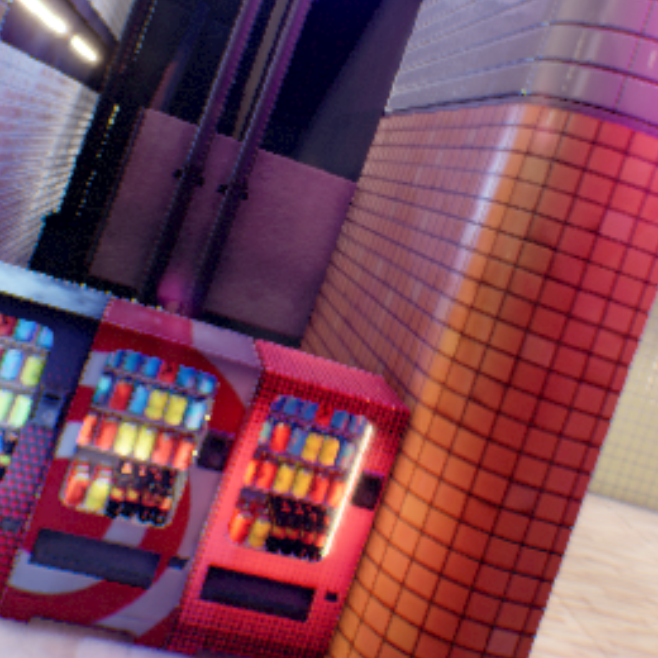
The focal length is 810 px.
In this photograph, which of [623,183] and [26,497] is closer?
[623,183]

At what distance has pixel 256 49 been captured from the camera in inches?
627

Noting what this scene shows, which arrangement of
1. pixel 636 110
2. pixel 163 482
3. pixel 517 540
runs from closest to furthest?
pixel 636 110
pixel 517 540
pixel 163 482

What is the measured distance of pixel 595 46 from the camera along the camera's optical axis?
5265mm

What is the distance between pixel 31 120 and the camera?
7.76 m

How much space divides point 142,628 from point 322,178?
560 cm

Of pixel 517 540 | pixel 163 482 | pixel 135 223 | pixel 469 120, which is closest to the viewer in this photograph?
pixel 517 540

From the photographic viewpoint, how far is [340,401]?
5930 mm

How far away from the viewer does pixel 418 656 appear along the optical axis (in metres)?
5.88

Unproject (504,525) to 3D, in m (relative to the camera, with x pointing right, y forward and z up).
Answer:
(1.21, 5.68, -1.27)

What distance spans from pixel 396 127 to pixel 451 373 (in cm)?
411

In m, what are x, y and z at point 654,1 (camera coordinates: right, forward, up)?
(2.22, 5.09, 2.24)

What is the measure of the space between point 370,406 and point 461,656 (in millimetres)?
1751

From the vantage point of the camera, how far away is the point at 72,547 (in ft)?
19.3

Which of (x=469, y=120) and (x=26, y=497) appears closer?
(x=26, y=497)

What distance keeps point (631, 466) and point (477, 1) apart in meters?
9.79

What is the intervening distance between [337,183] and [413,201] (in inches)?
103

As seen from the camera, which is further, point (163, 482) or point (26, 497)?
point (163, 482)

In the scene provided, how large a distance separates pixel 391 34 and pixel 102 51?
154 inches

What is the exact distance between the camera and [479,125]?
6.36 m

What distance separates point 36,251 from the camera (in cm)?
1091

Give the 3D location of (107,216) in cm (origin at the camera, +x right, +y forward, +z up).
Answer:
(-272, 1018, 148)

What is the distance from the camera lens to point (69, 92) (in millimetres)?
9312
